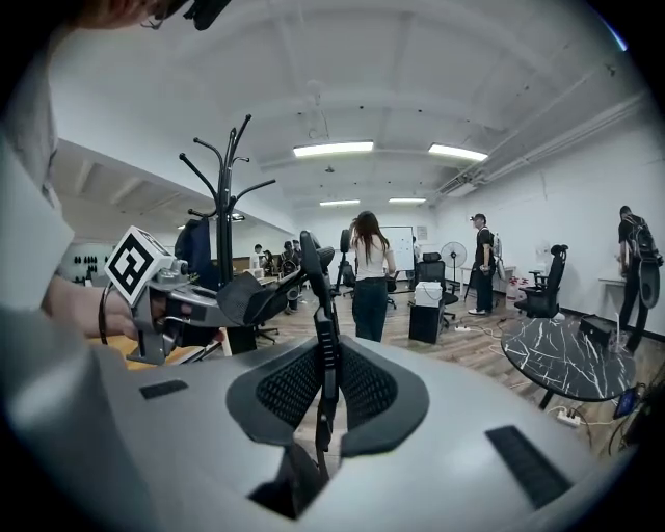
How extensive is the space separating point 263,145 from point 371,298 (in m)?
3.489

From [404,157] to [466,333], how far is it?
12.359ft

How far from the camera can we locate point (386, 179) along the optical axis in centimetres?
422.2

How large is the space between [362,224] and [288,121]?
8.099 feet

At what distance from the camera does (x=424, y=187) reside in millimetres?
4490

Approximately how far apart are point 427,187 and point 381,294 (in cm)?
487.6

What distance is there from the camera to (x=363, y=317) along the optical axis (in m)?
1.545

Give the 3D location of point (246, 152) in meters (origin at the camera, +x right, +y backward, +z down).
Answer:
(-1.817, -2.629, -2.328)

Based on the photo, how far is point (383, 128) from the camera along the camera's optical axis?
2356 mm

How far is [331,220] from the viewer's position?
17.565 feet

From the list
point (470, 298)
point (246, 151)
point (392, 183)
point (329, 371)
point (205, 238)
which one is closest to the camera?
point (329, 371)

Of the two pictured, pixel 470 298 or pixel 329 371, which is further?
pixel 470 298

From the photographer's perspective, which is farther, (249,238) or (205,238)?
(249,238)

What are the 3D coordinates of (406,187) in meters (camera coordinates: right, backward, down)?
(2.409, -4.634, -2.518)

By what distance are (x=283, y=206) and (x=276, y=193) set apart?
49.7 cm

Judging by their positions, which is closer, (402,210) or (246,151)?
(246,151)

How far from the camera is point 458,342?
163.7 cm

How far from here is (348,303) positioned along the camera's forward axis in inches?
152.37

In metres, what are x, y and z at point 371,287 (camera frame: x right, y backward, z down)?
(0.356, -1.458, 0.225)

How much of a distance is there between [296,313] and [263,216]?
238.8 cm

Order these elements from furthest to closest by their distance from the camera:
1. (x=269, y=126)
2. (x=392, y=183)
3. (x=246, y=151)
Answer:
(x=392, y=183)
(x=246, y=151)
(x=269, y=126)

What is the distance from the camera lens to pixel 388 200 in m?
5.072

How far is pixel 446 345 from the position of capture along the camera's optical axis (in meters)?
1.645
